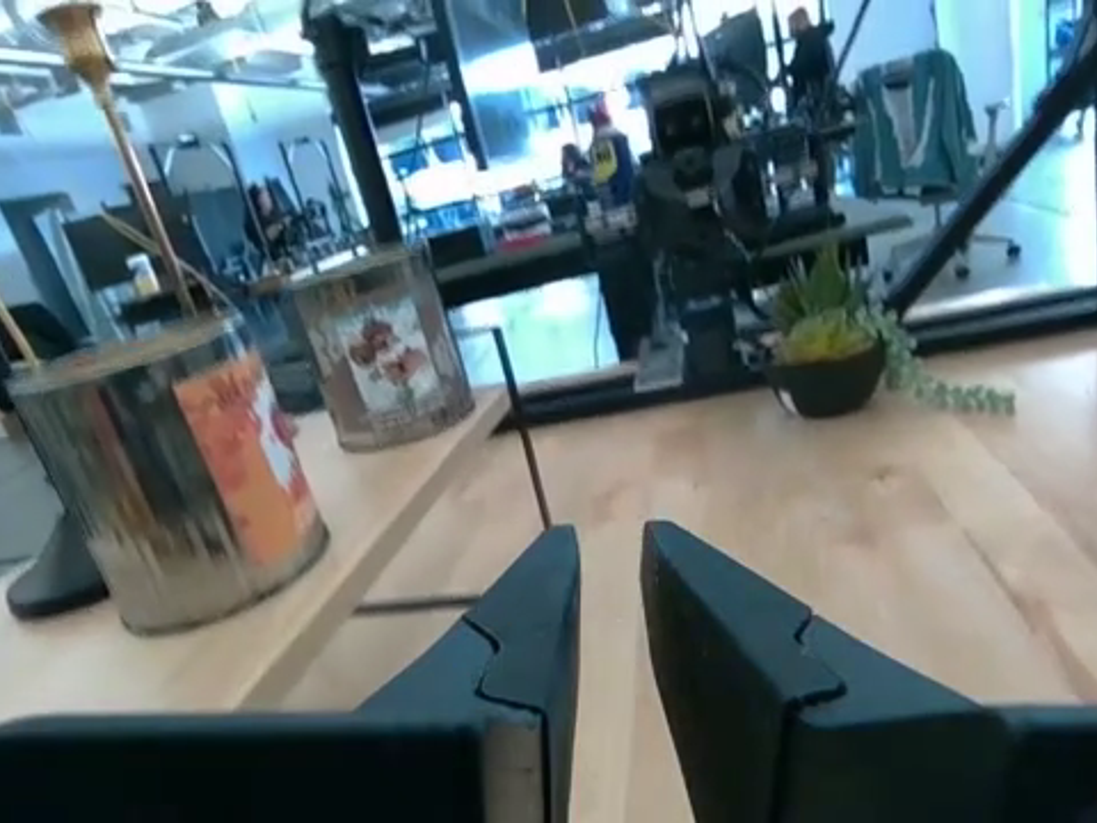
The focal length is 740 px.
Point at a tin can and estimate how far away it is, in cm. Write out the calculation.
Pixel: (156, 424)
Endpoints: (121, 344), (242, 606)
Apparent span = √((242 − 121)² + (606 − 344)²) = 289 px
Real span ≈ 8.9 cm
Distance from the camera = focal length × real span / apparent span = 740 × 8.9 / 289 = 22.8 cm
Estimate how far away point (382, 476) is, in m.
0.328
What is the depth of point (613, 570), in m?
0.485
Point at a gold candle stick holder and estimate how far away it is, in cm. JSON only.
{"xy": [85, 56], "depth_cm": 36.5}
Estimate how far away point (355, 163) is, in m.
1.128
